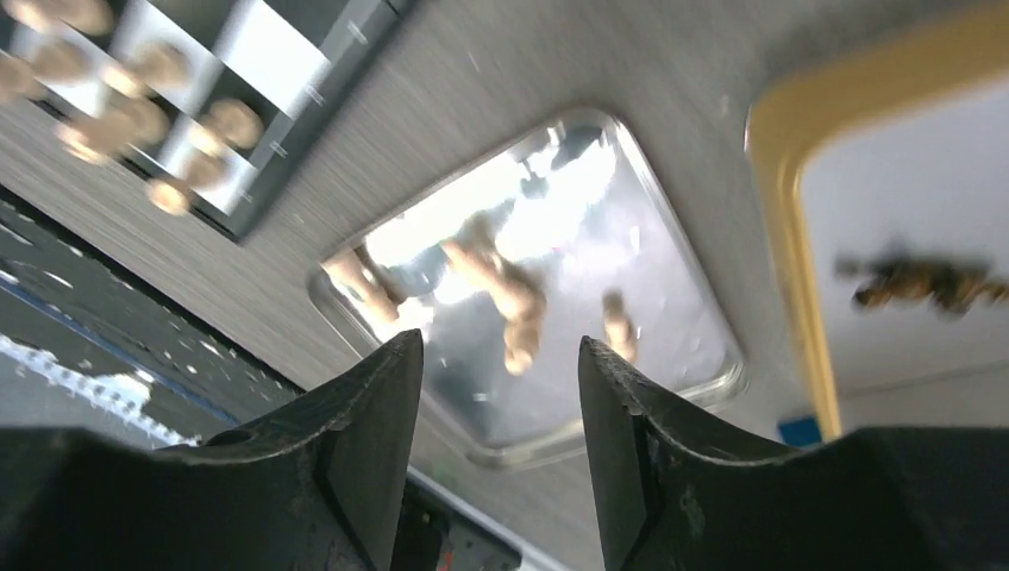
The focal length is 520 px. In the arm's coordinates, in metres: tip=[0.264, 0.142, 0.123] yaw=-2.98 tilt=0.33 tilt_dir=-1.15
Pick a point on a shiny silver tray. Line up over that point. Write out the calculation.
Shiny silver tray: at (555, 205)
Where the gripper would land: (521, 202)
Offset right in the image ≈ 0.016 m
Offset up in the image ≈ -0.002 m
Image right, in the arm's axes = (cos(yaw), sin(yaw)) = (cos(-2.98), sin(-2.98)) = (-0.987, -0.161)
Image up, in the arm's axes = (-sin(yaw), cos(yaw)) = (0.161, -0.987)
Move = offset right · image right + offset up · image up = 0.016 · (-0.987, -0.161) + (-0.002) · (0.161, -0.987) = (-0.016, -0.001) m
Target = tip + move = (0.264, 0.142) + (-0.016, -0.001) = (0.248, 0.141) m
Distance to move = √((-0.016)² + (-0.001)²) = 0.016 m
Lined up to begin with (within 0.02 m)? 0.016 < 0.02, so yes
